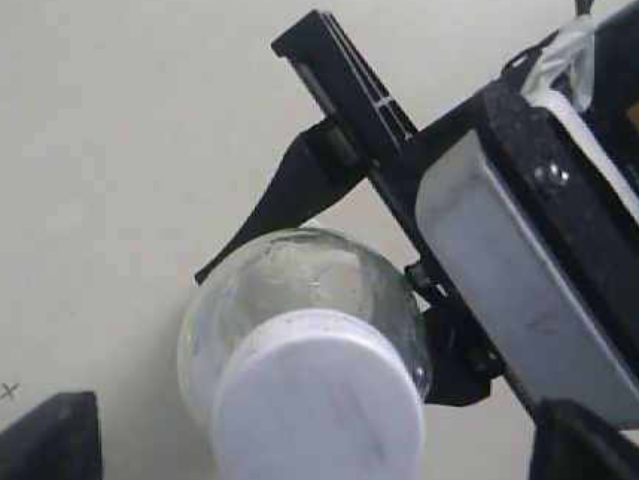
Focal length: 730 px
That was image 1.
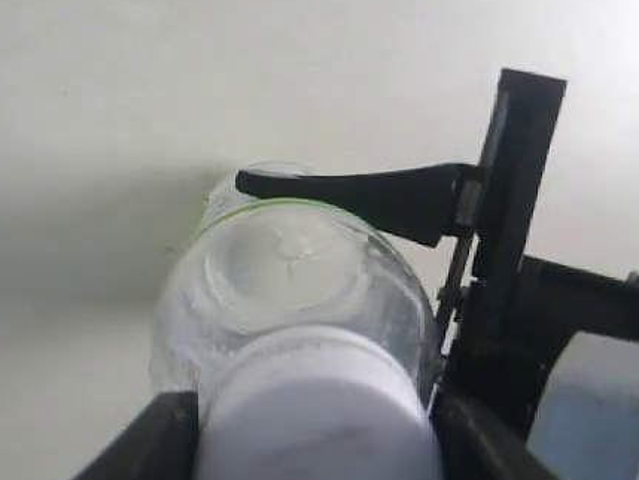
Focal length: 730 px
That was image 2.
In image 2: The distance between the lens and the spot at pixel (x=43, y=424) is 304 millimeters.
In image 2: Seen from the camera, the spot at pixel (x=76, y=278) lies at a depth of 298 millimeters.
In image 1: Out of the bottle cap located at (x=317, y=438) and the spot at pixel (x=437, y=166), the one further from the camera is the spot at pixel (x=437, y=166).
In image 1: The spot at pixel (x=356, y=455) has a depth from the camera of 120 millimeters.
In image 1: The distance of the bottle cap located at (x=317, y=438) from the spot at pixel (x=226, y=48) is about 283 millimeters.
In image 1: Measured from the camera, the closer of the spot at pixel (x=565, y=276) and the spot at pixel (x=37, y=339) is the spot at pixel (x=565, y=276).
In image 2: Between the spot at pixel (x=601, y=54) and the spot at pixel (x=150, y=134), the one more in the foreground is the spot at pixel (x=150, y=134).
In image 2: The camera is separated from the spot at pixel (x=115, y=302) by 307 millimeters.
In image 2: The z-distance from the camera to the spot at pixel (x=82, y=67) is 284 millimeters.
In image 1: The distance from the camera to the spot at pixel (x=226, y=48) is 369 millimeters.
